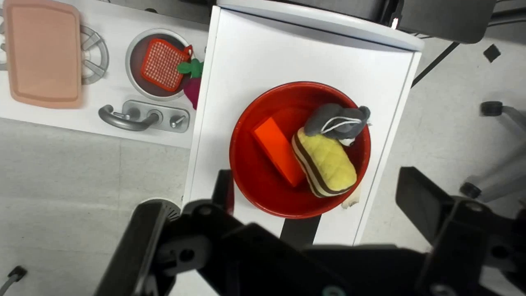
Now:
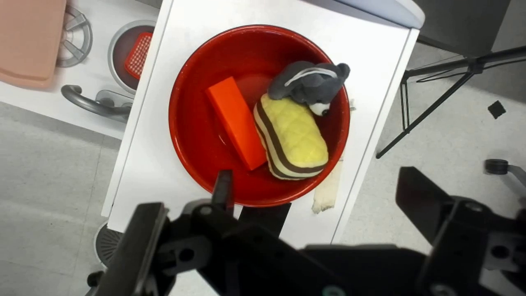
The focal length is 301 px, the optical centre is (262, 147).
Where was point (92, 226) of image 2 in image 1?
[125, 210]
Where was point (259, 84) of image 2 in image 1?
[293, 115]
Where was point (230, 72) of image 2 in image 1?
[268, 111]
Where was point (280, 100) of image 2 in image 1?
[314, 136]
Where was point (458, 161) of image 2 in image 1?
[456, 108]
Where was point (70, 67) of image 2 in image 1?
[93, 83]
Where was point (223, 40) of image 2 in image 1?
[266, 99]
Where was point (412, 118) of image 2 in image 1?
hidden
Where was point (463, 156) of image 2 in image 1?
[461, 103]
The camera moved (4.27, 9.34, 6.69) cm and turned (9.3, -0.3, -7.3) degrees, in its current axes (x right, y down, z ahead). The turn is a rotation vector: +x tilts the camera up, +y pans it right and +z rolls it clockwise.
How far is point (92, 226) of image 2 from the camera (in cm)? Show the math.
In image 1: (125, 210)
Lens distortion: small
Corrected for the turn = (125, 210) rotated by (-9.3, 0.3, 7.3) degrees = (111, 244)
Shift in x = 111 - 92 = 19 px
Pixels from centre = 111 - 262 = -151 px
Depth = (focal length * move right - pixels from centre * move ahead) / shift = (301 * 4.27 - (-151) * 6.69) / 19 = (1285.27 - (-1010.19)) / 19 = 2295.46 / 19 = 120.8 cm
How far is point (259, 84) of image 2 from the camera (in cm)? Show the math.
In image 1: (293, 115)
Lens distortion: small
Corrected for the turn = (293, 115) rotated by (-9.3, 0.3, 7.3) degrees = (295, 168)
Shift in y = 168 - 84 = 84 px
Pixels from centre = 168 - 147 = 21 px
Depth = (focal length * move down - pixels from centre * move ahead) / shift = (301 * 9.34 - 21 * 6.69) / 84 = (2811.34 - 140.49) / 84 = 2670.85 / 84 = 31.8 cm
